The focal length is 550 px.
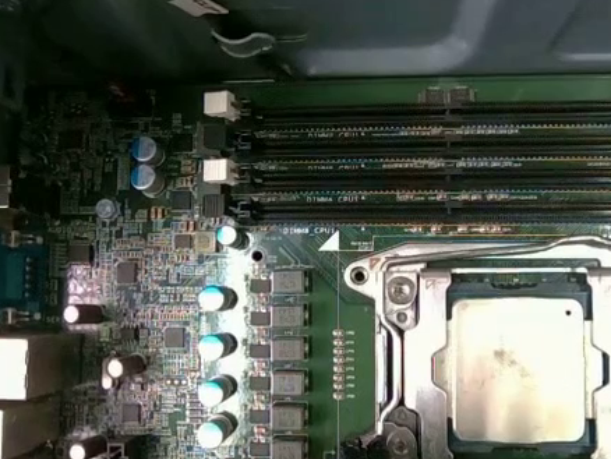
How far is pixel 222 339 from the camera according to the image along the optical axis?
0.17 meters

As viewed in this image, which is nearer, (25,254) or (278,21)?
(278,21)

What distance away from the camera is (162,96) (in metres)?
0.19

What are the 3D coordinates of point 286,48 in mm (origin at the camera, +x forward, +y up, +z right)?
(172, 54, -5)

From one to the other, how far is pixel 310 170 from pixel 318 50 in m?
0.04

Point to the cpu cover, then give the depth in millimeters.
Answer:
(413, 359), 161 millimeters

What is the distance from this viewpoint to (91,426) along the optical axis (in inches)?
6.95

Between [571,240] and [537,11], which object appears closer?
[537,11]

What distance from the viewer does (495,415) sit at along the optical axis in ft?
0.51

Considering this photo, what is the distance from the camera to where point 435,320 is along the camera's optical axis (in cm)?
16.0

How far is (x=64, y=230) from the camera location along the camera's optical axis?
0.611 feet

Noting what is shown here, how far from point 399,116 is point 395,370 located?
78 mm

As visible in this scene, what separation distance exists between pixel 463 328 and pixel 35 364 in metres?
0.12

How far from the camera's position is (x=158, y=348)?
0.18 m

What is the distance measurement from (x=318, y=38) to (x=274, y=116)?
0.03m

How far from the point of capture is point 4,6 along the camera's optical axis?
0.14 meters

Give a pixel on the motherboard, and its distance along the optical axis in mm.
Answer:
(161,283), 180 mm

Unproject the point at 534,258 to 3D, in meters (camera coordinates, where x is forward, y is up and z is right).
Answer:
(0.164, -0.009, 0.070)
